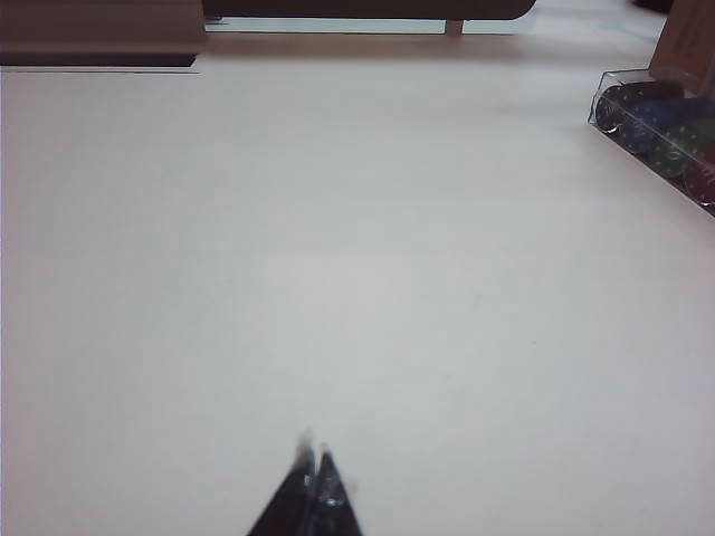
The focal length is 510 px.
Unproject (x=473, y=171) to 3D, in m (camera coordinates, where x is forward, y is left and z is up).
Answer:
(0.414, -0.089, 0.077)

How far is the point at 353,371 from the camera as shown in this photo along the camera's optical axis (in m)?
0.252

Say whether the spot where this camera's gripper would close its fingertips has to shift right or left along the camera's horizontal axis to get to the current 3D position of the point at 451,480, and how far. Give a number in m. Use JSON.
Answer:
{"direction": "right", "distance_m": 0.045}

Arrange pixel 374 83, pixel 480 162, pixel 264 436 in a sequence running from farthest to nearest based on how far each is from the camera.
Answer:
pixel 374 83 > pixel 480 162 > pixel 264 436

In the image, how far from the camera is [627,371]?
25.6 centimetres

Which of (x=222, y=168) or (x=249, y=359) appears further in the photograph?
(x=222, y=168)

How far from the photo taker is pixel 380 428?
0.747 ft

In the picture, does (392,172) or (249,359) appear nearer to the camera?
(249,359)

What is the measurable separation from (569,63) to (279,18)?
39.9 cm

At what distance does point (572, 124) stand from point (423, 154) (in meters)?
0.162

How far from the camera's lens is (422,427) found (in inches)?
8.99

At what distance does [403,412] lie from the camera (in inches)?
9.23

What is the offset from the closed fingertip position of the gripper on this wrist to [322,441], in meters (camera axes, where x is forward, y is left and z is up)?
(0.126, 0.009, -0.039)

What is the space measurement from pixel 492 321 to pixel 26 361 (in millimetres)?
240

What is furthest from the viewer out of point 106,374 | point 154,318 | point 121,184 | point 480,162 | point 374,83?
point 374,83

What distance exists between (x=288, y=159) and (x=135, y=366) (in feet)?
0.749

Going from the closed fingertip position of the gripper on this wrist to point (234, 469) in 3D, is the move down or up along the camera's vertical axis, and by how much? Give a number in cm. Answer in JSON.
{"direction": "down", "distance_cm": 4.7}

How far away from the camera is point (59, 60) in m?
0.603

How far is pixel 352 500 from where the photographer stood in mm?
202

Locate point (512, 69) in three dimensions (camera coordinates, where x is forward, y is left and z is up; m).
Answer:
(0.606, -0.176, 0.234)

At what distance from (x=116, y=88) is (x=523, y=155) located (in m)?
0.419

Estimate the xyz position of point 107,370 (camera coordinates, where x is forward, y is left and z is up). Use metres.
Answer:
(0.250, 0.125, -0.051)

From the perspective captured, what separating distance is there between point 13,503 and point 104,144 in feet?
1.057

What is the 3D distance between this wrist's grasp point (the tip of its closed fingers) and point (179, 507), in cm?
13.3

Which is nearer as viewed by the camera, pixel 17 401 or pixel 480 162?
pixel 17 401

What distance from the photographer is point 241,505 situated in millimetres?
200

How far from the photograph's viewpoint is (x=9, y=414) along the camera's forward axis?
0.229m
